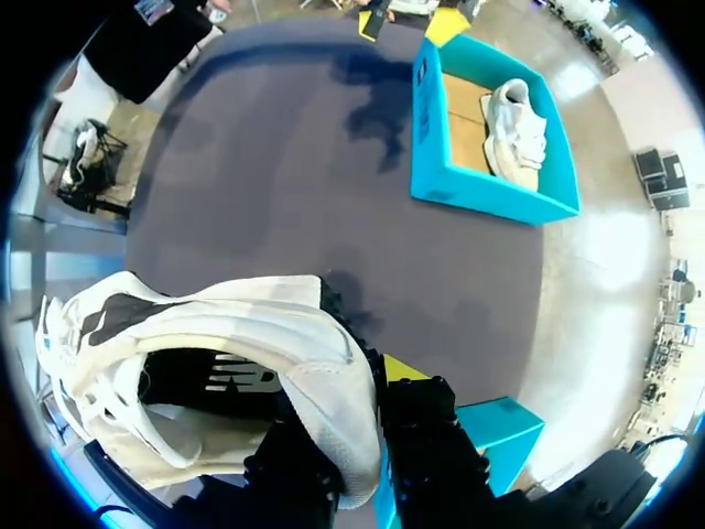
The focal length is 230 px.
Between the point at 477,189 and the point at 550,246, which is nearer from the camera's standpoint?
the point at 477,189

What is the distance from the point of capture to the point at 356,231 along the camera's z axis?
1.233 feet

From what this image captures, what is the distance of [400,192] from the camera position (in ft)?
1.257

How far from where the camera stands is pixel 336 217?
0.372 metres

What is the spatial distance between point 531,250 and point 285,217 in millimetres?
501

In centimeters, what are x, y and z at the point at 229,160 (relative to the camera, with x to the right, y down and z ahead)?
(-26.3, -21.0, 34.7)

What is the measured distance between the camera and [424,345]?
39.2 cm

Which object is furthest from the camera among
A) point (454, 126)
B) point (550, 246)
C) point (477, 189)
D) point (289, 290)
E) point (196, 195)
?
point (550, 246)

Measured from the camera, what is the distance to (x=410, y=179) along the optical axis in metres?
0.384

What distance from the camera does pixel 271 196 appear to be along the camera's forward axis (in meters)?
0.359

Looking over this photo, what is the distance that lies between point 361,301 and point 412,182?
8.70 inches

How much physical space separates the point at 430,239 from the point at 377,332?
0.183m

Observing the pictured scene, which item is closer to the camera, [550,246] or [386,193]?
[386,193]

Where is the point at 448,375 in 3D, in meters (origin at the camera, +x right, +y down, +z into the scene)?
(0.156, 0.201, 0.398)

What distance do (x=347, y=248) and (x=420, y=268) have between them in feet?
0.417

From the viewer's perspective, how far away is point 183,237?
33.8cm

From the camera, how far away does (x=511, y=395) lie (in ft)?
1.381

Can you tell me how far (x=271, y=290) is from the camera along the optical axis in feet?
0.388

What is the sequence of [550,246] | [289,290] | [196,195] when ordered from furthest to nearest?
[550,246]
[196,195]
[289,290]

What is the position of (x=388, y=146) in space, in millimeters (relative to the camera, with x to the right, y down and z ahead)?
(36, -228, 379)

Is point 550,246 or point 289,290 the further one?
point 550,246

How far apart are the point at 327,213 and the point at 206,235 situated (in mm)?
231

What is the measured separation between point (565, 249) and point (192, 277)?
84.3 centimetres
